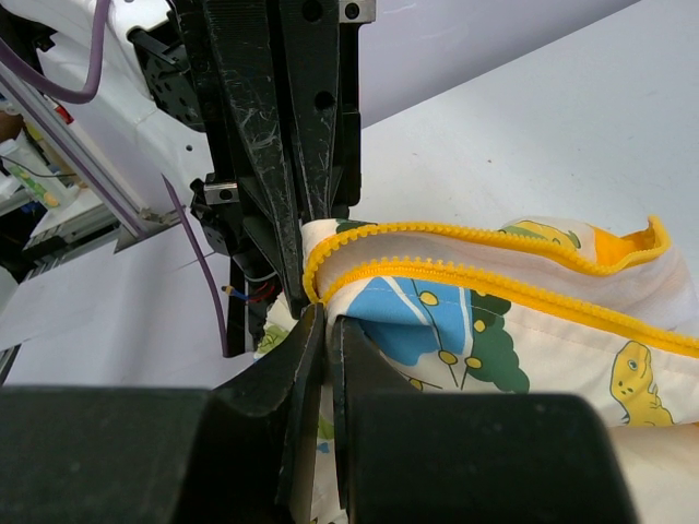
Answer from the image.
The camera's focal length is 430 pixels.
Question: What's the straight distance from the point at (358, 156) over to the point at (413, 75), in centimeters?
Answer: Straight line: 61.2 cm.

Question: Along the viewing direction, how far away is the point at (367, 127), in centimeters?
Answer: Maybe 78.9 cm.

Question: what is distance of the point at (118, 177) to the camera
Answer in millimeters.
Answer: That's 759 mm.

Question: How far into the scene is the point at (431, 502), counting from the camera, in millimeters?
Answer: Close to 29 mm.

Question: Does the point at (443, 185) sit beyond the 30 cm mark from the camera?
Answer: yes

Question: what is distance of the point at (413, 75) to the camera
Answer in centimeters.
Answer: The depth is 74.4 cm.

